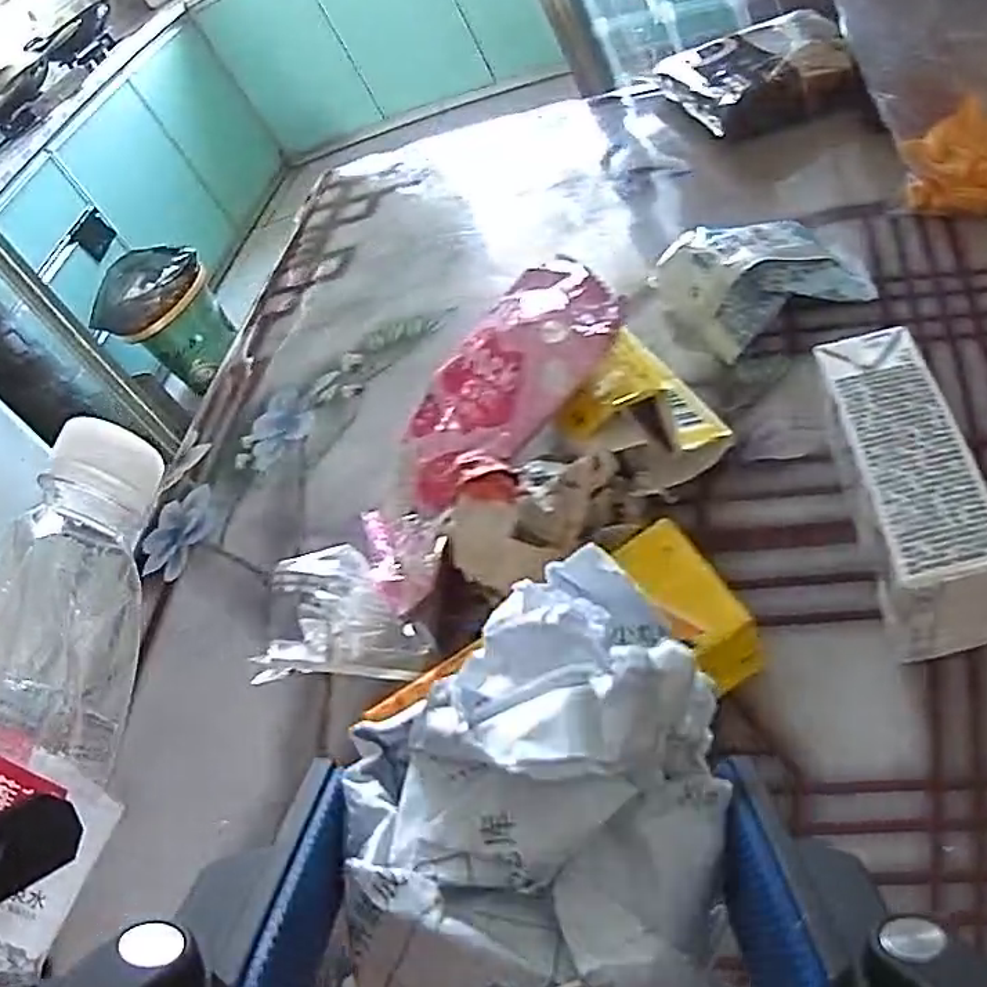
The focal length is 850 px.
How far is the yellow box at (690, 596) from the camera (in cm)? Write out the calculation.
Real size ≈ 6.5 cm
Edge pixels: (639, 530), (754, 678)
Size in pixels = √((754 - 639)² + (678 - 530)²) = 187 px
Depth = focal length × real size / size in pixels = 850 × 6.5 / 187 = 29.5 cm
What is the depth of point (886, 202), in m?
0.41
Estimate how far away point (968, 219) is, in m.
0.38
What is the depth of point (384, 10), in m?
2.19
